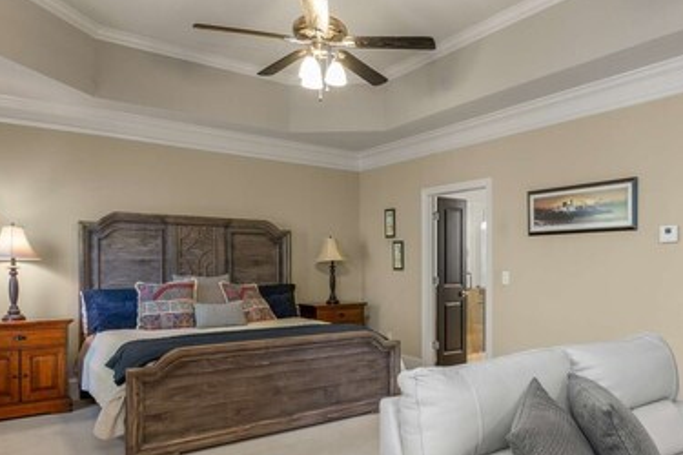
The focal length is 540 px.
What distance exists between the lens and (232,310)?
5.18 metres

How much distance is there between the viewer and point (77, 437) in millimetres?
4259

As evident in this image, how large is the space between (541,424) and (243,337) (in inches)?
122

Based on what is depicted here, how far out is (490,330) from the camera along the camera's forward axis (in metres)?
5.14

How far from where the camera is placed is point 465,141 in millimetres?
5542

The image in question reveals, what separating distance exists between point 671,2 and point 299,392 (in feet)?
12.2

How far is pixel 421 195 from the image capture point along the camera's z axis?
6116 millimetres

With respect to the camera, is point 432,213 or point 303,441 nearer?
point 303,441

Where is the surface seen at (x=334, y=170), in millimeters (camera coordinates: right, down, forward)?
(-49, -709, 7018)

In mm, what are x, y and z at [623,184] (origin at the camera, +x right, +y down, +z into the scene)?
(2216, -341, 4001)

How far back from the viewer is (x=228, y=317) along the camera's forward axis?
5140 mm

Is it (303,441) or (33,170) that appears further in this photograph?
(33,170)

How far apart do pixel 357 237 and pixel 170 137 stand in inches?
97.7

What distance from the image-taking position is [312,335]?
4288 mm

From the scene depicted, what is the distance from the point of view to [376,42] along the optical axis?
11.0 feet

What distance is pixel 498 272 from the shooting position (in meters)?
5.12

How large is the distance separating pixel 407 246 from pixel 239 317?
2.14 metres

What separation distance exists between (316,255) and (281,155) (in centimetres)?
126

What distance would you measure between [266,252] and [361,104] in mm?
1969

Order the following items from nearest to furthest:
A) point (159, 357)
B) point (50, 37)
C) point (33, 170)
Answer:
1. point (159, 357)
2. point (50, 37)
3. point (33, 170)

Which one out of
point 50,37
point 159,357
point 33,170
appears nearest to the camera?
point 159,357

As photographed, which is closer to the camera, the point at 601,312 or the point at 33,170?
the point at 601,312

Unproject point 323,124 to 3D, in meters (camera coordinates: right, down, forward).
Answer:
(-0.15, -1.08, 6.00)
